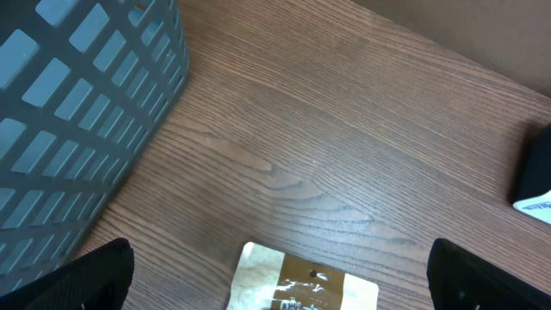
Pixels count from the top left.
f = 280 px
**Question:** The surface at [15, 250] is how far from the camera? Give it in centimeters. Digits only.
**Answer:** 18.1

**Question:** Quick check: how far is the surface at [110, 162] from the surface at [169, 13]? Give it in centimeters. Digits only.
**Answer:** 13.6

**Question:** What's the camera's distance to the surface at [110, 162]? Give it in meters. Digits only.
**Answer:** 0.244

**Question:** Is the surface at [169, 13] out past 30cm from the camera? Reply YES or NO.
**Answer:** NO.

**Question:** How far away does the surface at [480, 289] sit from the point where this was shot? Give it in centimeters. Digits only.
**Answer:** 7.2

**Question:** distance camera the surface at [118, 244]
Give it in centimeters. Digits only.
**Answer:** 8.9

